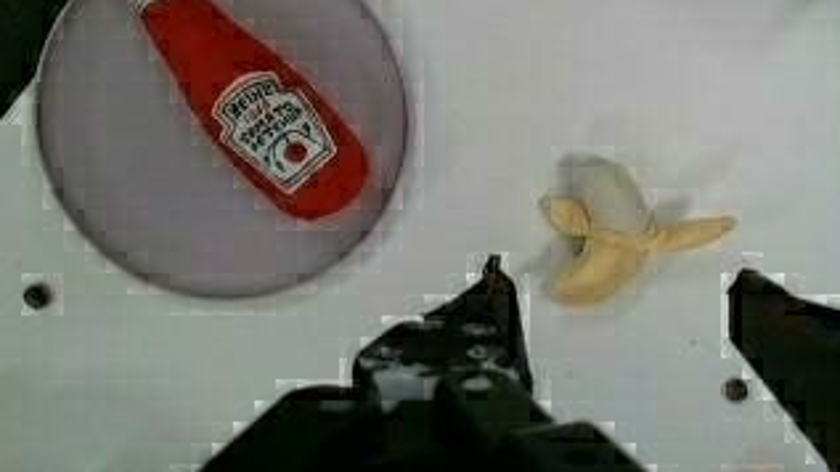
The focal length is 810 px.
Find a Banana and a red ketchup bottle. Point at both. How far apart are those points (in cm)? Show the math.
Banana: at (616, 234), depth ≈ 56.1 cm
Red ketchup bottle: at (234, 96), depth ≈ 51.2 cm
Gap across the image ≈ 26.5 cm
Depth gap = 56.1 − 51.2 = 4.9 cm
Straight-line distance = √(gap across the image² + depth gap²) = √(26.5² + 4.9²) = 26.9 cm
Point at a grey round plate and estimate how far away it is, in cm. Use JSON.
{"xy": [117, 208], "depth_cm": 56.8}
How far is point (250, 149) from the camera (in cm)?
51.2
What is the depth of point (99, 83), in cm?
57.4
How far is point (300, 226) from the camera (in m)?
0.571
